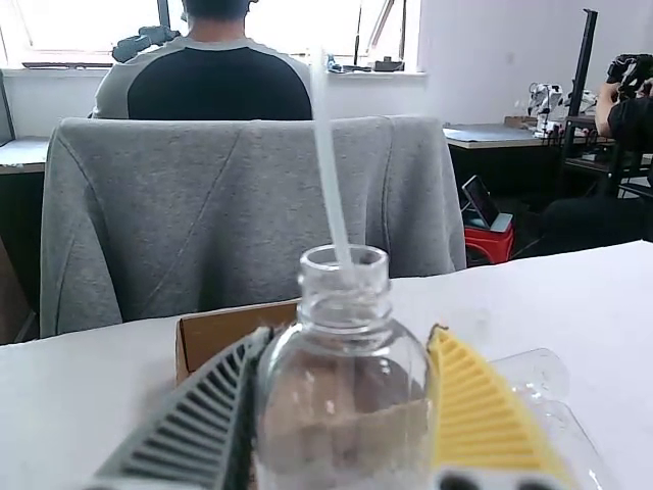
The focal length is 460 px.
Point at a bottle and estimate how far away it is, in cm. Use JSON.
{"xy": [345, 385], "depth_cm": 9.2}
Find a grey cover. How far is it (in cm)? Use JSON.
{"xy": [173, 218], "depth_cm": 52.2}
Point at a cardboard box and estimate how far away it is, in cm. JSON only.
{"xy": [207, 334], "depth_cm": 39.7}
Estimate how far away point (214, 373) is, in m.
0.094
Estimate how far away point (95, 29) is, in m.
1.851
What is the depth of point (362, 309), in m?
0.097
